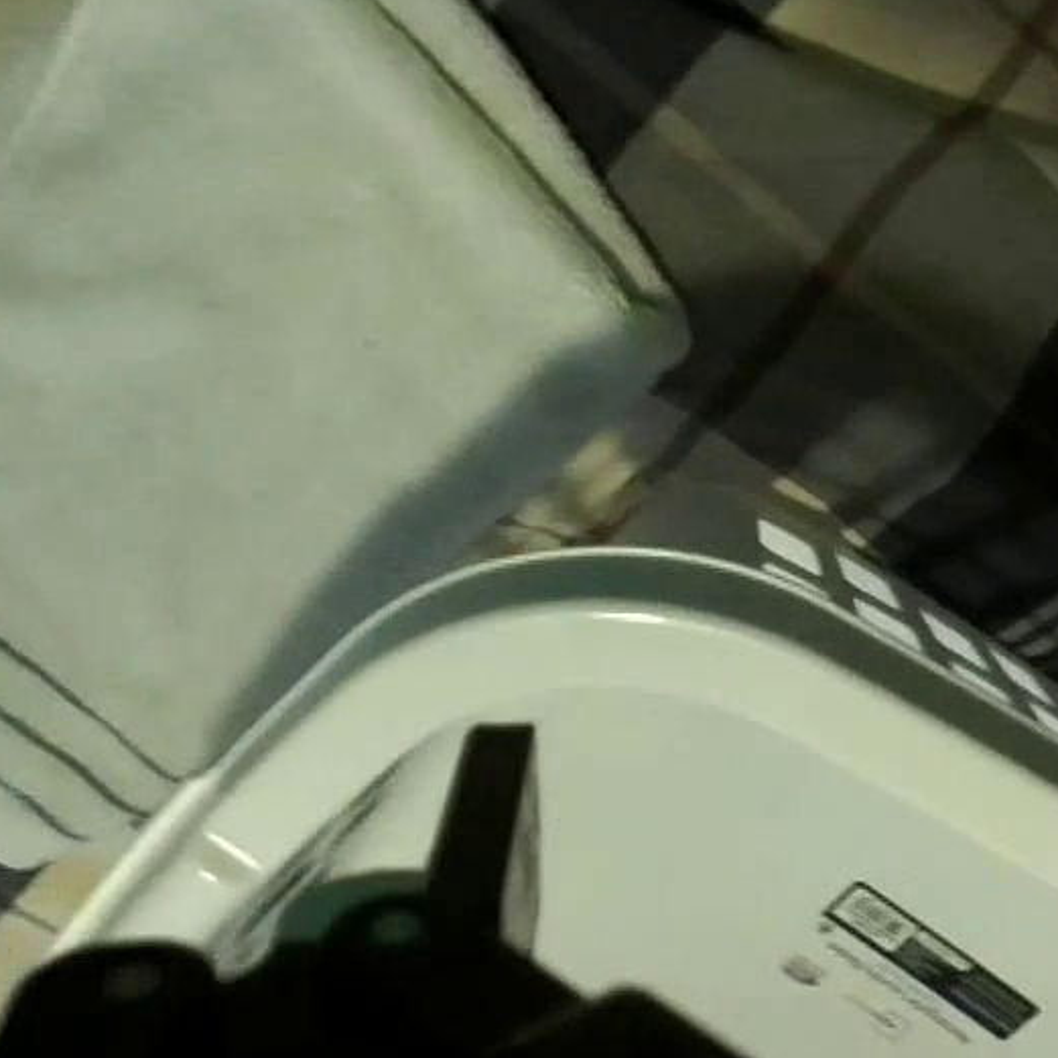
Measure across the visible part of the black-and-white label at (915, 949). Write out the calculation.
Physical size ≈ 10.2 cm
Edges: (836, 895), (1024, 1024)
Size in the image = √((1024 - 836)² + (1024 - 895)²) = 228 px
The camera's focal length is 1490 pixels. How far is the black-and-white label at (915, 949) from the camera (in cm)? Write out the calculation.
Depth = focal length · physical size / size in the image = 1490 · 10.2 / 228 = 66.7 cm
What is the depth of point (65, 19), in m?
0.509
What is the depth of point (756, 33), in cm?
52.7
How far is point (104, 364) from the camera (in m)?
0.532
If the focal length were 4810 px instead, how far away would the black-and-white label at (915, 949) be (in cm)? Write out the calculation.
Depth = focal length · physical size / size in the image = 4810 · 10.2 / 228 = 215.2 cm
